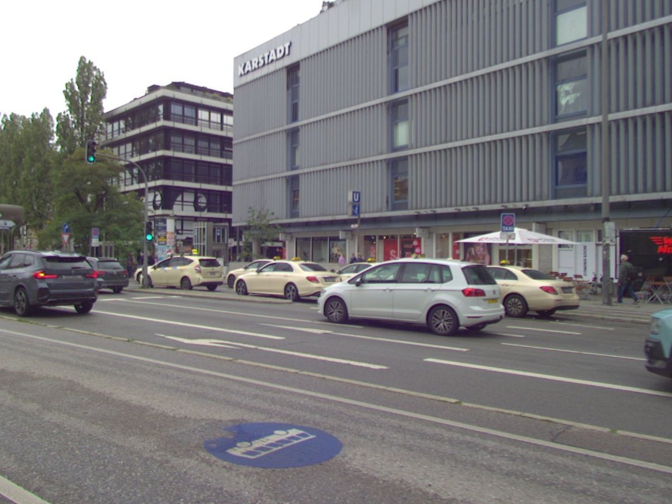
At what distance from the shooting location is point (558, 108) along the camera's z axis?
104ft

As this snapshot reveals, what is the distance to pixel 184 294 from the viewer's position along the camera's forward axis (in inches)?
915

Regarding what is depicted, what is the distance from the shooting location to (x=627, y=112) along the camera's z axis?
2868 cm

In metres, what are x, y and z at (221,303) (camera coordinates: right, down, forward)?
(-4.10, 1.80, 19.53)

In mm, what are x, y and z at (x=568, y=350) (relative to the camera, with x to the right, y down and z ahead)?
(4128, 1707, 10734)

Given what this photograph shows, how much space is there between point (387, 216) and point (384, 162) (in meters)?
3.76

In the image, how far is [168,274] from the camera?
81.1ft

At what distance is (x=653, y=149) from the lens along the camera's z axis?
28.6 m

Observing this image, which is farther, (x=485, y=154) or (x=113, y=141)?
(x=113, y=141)

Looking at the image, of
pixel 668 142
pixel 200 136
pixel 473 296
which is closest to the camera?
pixel 473 296

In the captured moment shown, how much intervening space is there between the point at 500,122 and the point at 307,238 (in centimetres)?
1968

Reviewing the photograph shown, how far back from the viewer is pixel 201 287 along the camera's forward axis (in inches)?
940

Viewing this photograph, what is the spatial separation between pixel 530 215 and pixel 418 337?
23.4 meters

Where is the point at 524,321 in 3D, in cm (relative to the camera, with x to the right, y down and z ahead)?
(362, 132, 1151)

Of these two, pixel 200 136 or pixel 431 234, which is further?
pixel 200 136

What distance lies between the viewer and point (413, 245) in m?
40.0

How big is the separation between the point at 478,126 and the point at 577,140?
228 inches

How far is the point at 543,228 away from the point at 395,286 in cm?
2321

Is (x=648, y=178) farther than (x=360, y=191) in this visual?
No

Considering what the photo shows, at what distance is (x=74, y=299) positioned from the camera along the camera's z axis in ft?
39.5

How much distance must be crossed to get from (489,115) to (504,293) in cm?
2534

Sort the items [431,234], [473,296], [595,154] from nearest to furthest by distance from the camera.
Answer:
[473,296] → [595,154] → [431,234]

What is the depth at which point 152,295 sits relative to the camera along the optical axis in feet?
72.4
